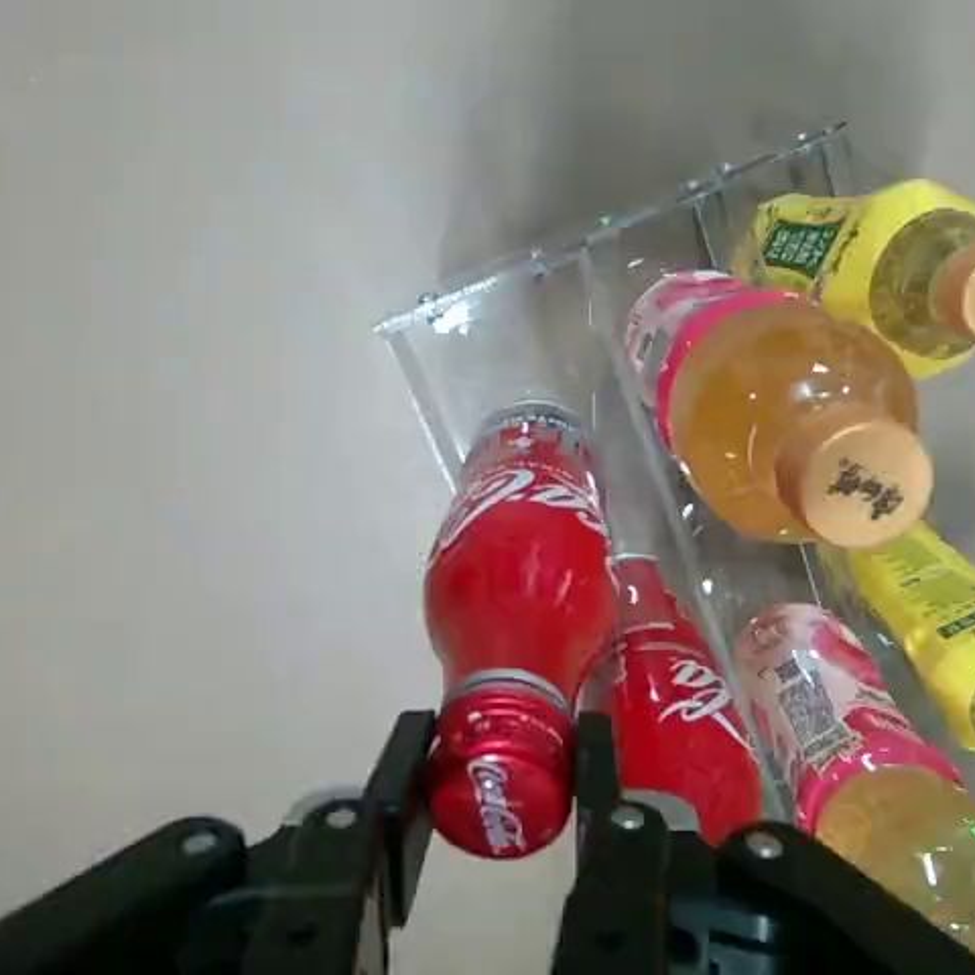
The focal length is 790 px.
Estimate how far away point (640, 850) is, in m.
0.100
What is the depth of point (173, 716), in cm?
53.3
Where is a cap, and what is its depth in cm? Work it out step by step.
Position in the image: (856, 472)
Endpoints: (796, 422), (909, 524)
Span in the image = √((909 - 796)² + (524 - 422)²) = 152 px
True span ≈ 3.3 cm
Depth = focal length · true span / span in the image = 790 · 3.3 / 152 = 17.2 cm
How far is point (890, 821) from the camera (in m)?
0.277
